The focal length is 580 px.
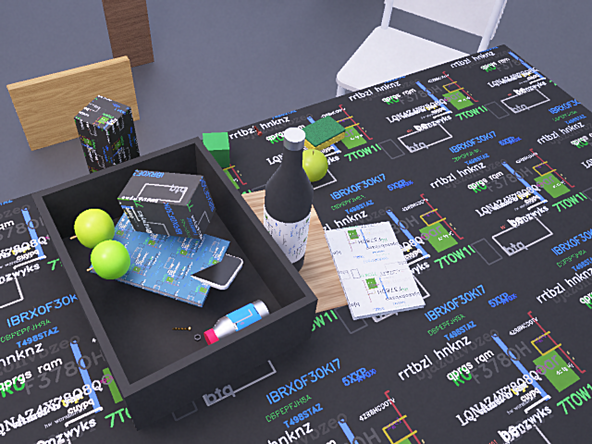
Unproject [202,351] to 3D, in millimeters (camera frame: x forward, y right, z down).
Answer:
(793, -128, 178)

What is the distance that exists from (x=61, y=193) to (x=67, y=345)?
0.249 meters

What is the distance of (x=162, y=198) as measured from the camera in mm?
896

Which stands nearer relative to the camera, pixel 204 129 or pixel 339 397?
pixel 339 397

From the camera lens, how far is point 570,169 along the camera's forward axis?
125.6 centimetres

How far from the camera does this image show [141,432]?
83.6 centimetres

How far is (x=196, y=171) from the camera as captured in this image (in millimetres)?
1108

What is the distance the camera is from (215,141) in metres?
1.159

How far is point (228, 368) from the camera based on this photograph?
86.0 centimetres

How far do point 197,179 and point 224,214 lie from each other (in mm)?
160

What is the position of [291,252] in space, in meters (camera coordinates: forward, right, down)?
(0.970, -0.007, 0.050)

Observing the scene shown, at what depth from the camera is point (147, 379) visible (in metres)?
0.762

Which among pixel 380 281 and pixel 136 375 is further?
pixel 380 281

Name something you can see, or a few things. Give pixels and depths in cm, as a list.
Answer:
- book [168, 262]: 94.1 cm
- box [167, 203]: 88.6 cm

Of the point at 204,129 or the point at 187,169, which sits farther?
the point at 204,129

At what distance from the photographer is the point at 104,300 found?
0.966 metres

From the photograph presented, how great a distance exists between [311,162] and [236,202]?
0.720 ft

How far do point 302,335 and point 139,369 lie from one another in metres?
0.259
